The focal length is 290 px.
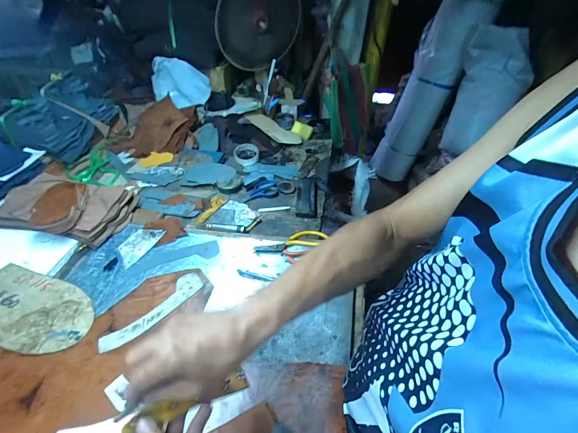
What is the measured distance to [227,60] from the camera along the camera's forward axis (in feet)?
3.683

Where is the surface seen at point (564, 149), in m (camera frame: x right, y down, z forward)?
(0.185, -0.045, 0.196)

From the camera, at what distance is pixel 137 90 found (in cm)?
134.4

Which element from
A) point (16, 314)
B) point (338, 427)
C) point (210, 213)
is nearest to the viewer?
point (338, 427)

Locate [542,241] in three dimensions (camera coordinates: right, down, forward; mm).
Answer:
(154, 15, 177)

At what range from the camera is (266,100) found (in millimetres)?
1151

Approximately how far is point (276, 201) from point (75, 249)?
1.663 ft

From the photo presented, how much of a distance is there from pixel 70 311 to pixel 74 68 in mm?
1143

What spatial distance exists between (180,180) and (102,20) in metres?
0.867

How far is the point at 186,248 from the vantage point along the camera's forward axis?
0.689 metres

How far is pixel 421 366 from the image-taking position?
0.832 feet

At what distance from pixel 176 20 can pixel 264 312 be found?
111.3 cm

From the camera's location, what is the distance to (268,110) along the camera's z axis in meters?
1.160

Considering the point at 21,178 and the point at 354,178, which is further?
the point at 354,178

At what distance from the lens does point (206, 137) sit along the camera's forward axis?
102.8 centimetres

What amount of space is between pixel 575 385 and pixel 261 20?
107.1 centimetres

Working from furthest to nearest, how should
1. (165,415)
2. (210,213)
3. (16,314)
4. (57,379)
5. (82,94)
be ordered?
1. (82,94)
2. (210,213)
3. (16,314)
4. (57,379)
5. (165,415)

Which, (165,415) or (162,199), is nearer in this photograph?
(165,415)

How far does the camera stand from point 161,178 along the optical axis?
3.054 feet

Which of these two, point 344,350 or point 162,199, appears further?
point 162,199

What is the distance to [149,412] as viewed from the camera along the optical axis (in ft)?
1.038

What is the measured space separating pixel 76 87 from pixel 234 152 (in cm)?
65.0

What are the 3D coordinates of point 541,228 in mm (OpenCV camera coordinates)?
(158, 7, 182)
